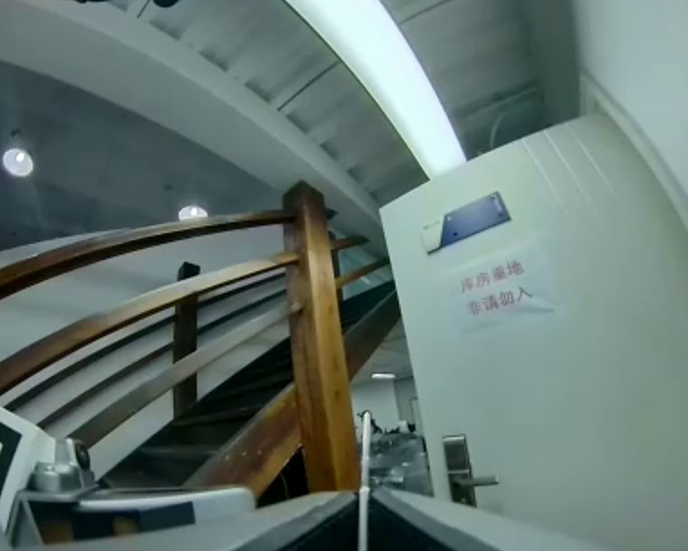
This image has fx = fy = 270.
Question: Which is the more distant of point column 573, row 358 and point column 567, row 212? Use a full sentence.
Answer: From the camera's viewpoint, the farther of point column 573, row 358 and point column 567, row 212 is point column 567, row 212.

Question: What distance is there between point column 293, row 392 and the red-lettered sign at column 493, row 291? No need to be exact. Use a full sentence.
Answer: Going straight from point column 293, row 392 to the red-lettered sign at column 493, row 291 covers 0.75m.

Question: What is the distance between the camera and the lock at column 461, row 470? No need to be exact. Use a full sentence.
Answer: Measured from the camera, the lock at column 461, row 470 is 0.57m away.

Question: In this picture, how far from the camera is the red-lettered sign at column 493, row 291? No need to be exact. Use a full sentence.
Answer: Along the camera's viewing axis, the red-lettered sign at column 493, row 291 is 0.70m out.

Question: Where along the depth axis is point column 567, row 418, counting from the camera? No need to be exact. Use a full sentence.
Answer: Point column 567, row 418 is at a depth of 0.47m.

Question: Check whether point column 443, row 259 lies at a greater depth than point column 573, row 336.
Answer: yes

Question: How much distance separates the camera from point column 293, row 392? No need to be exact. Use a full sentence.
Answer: Point column 293, row 392 lies at roughly 0.92m from the camera.

